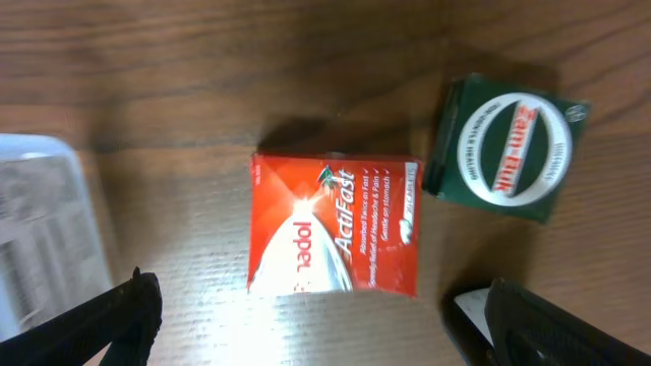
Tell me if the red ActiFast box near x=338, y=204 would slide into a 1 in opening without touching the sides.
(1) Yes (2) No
2

